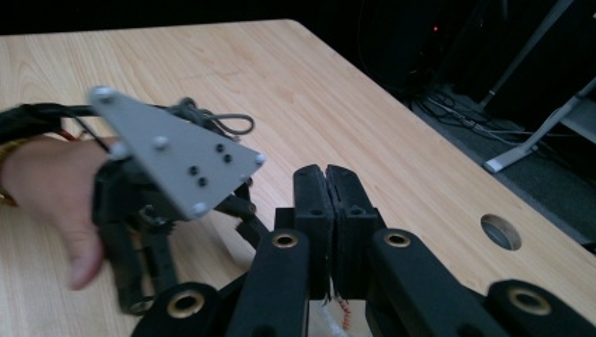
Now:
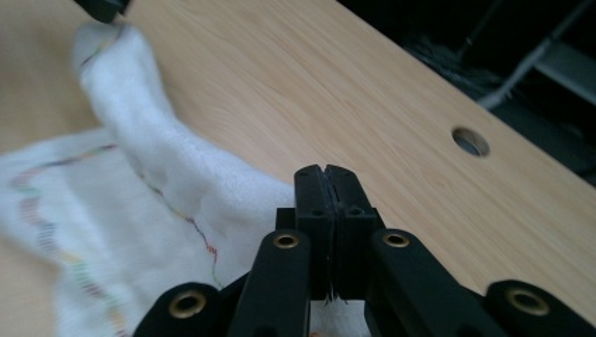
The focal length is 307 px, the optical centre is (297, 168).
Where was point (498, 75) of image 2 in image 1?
[522, 126]
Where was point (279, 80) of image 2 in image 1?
[311, 164]
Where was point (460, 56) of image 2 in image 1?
[482, 107]
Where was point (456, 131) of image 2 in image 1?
[484, 217]
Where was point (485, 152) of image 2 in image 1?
[517, 244]
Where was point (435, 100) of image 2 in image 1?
[463, 184]
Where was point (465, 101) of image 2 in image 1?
[495, 185]
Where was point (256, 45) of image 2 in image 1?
[291, 125]
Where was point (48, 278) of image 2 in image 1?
out of view
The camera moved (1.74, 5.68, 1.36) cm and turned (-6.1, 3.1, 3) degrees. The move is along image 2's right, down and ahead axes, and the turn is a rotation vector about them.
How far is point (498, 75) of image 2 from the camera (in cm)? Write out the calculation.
Match in image 1: (522, 126)
Lens distortion: small
With the camera's turn undone = (522, 126) rotated by (6.1, -3.1, -3) degrees = (499, 83)
Shift in y = 83 - 75 = 8 px, too small to triangulate
Depth ~ 191.8 cm
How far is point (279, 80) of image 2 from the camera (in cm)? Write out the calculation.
Match in image 1: (311, 164)
Lens distortion: small
With the camera's turn undone = (311, 164) rotated by (6.1, -3.1, -3) degrees = (293, 131)
Shift in y = 131 - 80 = 51 px
Pixels from centre = 131 - 168 = -37 px
Depth = (focal length * move down - pixels from centre * move ahead) / shift = (307 * 5.68 - (-37) * 1.36) / 51 = (1743.76 - (-50.32)) / 51 = 1794.08 / 51 = 35.2 cm
